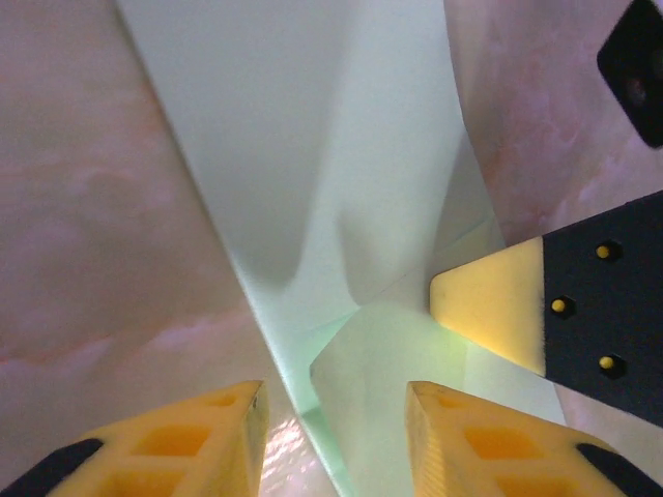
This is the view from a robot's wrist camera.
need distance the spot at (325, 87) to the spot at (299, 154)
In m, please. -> 0.023
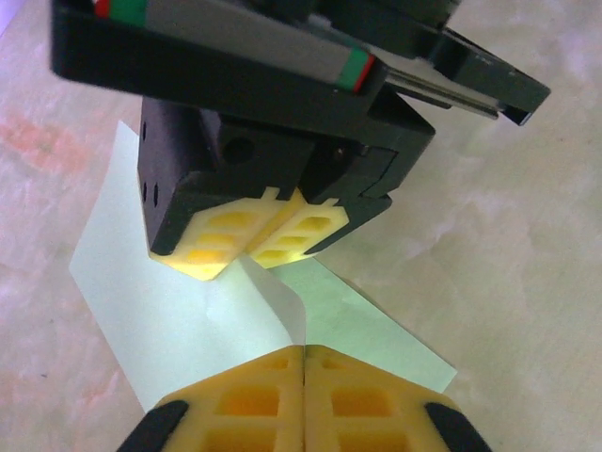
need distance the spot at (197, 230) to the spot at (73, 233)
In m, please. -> 0.194
